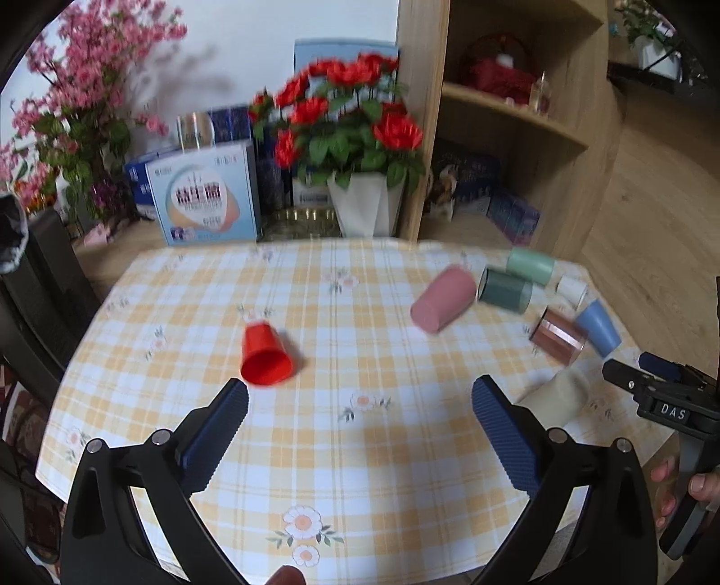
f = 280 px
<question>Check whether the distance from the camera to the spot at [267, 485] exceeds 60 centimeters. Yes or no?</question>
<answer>No</answer>
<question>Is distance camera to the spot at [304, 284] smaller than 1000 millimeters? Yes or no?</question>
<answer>Yes</answer>
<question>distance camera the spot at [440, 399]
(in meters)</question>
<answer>Estimated at 0.331 meters.</answer>
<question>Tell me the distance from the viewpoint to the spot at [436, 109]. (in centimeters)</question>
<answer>It's about 39.3 centimeters away.</answer>
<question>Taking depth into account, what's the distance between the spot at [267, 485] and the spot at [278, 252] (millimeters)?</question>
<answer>About 442 millimeters.</answer>
